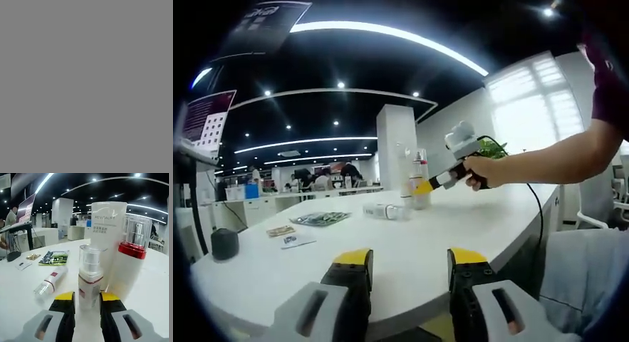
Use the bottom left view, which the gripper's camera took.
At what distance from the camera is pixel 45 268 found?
0.26m

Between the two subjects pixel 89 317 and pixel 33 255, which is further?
pixel 33 255

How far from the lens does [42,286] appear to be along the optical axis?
0.15m

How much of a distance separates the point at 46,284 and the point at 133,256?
0.556 feet

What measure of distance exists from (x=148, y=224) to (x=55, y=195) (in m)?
4.95

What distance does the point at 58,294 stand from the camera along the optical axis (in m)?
0.16

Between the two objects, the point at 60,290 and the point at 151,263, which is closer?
the point at 60,290

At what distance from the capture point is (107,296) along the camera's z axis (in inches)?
3.67

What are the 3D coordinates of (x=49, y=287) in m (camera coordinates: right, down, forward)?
(-0.076, 0.064, 0.151)

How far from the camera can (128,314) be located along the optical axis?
0.05 metres

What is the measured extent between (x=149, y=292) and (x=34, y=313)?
29.3 cm

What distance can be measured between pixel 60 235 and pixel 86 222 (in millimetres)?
1741

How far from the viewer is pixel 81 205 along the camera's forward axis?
4.48 m

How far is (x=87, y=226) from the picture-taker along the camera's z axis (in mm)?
2869

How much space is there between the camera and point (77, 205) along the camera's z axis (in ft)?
14.77

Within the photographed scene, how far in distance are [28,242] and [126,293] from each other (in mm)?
852

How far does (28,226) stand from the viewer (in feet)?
1.86

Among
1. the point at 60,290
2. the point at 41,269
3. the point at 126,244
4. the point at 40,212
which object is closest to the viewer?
the point at 126,244

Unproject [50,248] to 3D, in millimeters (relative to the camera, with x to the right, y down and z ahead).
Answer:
(-206, -55, 451)

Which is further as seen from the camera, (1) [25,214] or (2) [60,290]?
(1) [25,214]

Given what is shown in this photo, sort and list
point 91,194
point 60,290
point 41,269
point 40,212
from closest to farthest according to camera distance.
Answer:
point 60,290 → point 41,269 → point 91,194 → point 40,212

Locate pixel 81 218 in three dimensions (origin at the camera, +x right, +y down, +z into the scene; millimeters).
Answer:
(-188, -2565, 4720)

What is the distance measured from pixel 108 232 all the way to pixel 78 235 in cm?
353.1
